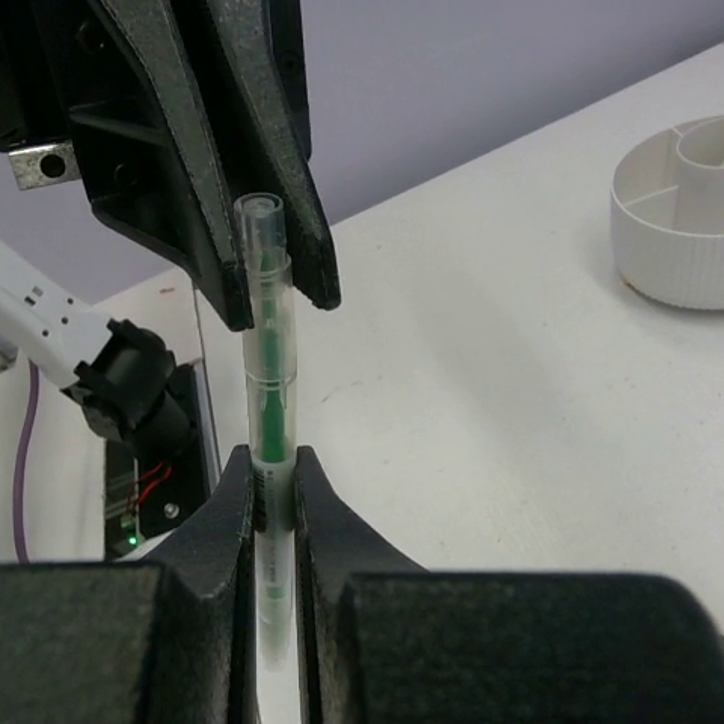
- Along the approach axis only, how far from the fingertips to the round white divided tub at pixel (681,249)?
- 25.8 centimetres
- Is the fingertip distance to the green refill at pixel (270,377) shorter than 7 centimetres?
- yes
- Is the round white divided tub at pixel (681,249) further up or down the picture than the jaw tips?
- up
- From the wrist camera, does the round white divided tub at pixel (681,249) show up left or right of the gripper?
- right
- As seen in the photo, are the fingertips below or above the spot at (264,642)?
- above
